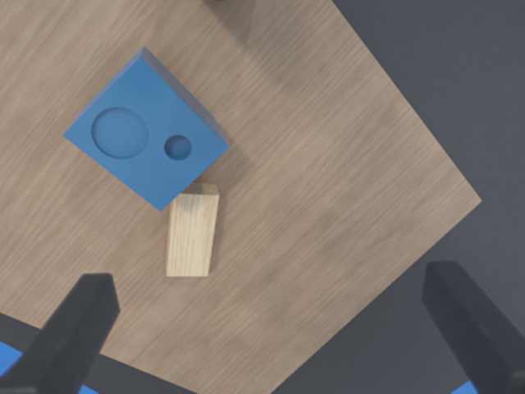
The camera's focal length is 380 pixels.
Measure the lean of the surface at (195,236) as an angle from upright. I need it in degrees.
90 deg.
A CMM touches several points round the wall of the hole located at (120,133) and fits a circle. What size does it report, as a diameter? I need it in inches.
1.2 inches.
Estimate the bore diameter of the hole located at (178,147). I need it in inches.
0.6 inches.
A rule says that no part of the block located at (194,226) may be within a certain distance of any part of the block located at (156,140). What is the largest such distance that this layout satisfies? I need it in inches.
0.5 inches.
